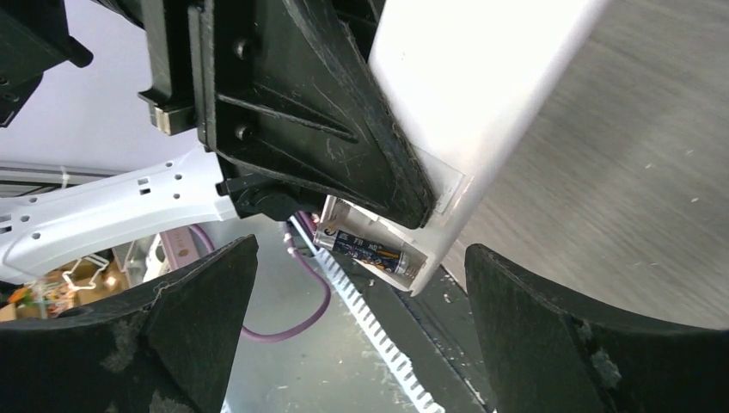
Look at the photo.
The way the battery must go, vertically in the frame, to land at the thin white plastic cover near column 469, row 58 is up.
As seen in the photo, from the thin white plastic cover near column 469, row 58 the gripper is off to the left.
